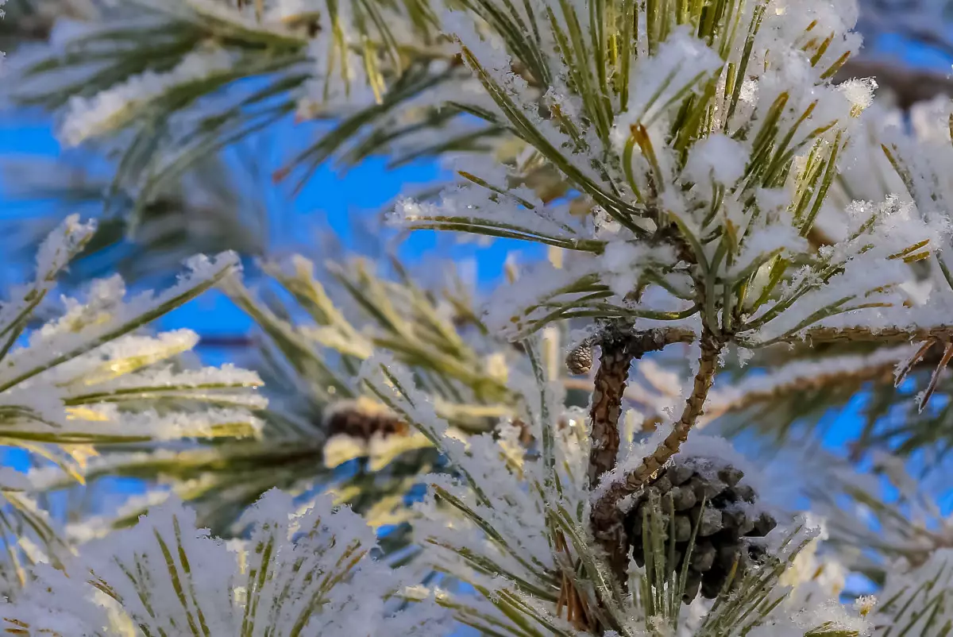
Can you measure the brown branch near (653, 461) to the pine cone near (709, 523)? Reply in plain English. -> The pine cone near (709, 523) lies at a distance from the brown branch near (653, 461) of about 0.046 meters.
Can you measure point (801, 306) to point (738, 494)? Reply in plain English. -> Point (738, 494) lies at a distance from point (801, 306) of about 0.090 meters.
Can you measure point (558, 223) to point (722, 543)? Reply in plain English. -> Point (722, 543) lies at a distance from point (558, 223) of about 0.120 meters.
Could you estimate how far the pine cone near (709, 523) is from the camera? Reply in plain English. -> The distance between the lens and the pine cone near (709, 523) is 0.368 meters.
